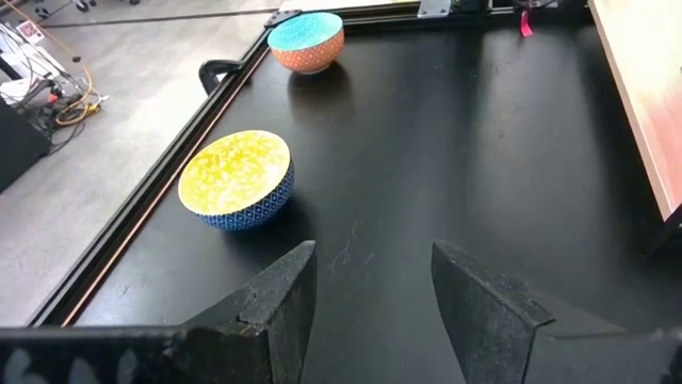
sideways alignment to the orange-yellow bowl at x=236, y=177 (centimetres) = left by 13.9
gripper advance to level with the orange-yellow bowl (centimetres) = 29.5
